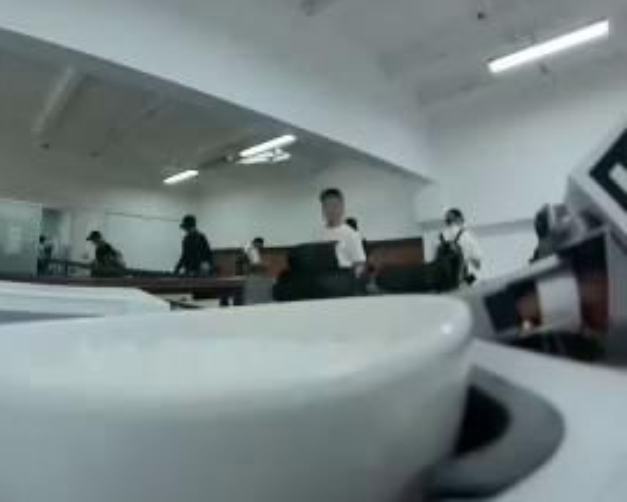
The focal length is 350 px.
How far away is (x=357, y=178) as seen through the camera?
19.529 ft

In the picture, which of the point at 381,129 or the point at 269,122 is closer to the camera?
the point at 269,122

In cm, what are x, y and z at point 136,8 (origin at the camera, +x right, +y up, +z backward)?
(-99.3, 146.4, -160.2)

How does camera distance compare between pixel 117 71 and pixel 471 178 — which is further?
pixel 471 178

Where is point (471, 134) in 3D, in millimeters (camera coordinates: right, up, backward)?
(2334, 1538, -5022)

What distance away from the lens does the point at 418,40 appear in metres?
3.928

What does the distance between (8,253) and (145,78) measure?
5.352 meters

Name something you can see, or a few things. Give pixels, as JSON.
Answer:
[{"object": "bowl", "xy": [203, 444]}]

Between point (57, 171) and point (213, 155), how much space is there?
296.4cm

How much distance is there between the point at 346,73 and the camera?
3.462 m

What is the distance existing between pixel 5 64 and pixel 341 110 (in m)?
4.395

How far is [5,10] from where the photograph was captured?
0.996 m

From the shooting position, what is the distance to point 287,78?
106.57 inches

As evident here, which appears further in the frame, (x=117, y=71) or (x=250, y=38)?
(x=250, y=38)

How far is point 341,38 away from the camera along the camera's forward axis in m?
3.480

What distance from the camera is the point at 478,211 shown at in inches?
198.47

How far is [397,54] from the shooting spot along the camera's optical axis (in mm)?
4147

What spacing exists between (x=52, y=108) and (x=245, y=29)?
382.3cm
